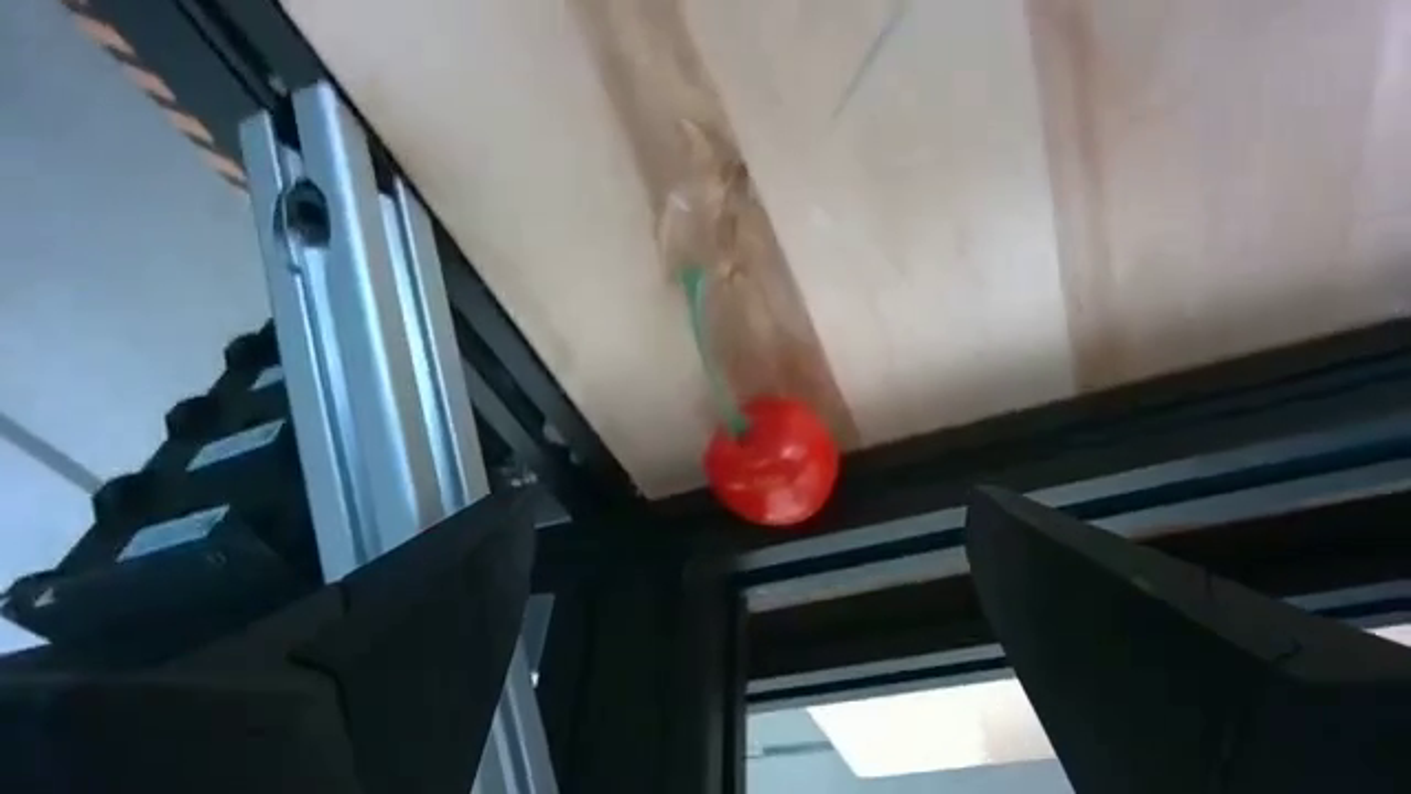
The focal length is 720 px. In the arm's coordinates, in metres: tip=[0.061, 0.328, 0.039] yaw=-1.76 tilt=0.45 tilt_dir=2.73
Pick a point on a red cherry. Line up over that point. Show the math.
Red cherry: at (770, 462)
Going straight down, the gripper lands at: (781, 336)
Gap right in the picture ≈ -0.001 m
Gap up in the picture ≈ -0.024 m
Picture right, in the arm's axes = (cos(yaw), sin(yaw)) = (cos(-1.76), sin(-1.76)) = (-0.188, -0.982)
Picture up, in the arm's axes = (-sin(yaw), cos(yaw)) = (0.982, -0.188)
Move = gap right × picture right + gap up × picture up = -0.001 × (-0.188, -0.982) + (-0.024) × (0.982, -0.188) = (-0.023, 0.005) m
Target = tip + move = (0.061, 0.328) + (-0.023, 0.005) = (0.038, 0.333) m
Distance to move = √((-0.023)² + 0.005²) = 0.024 m
Lined up already (within 0.02 m)? 0.024 ≥ 0.02, so no
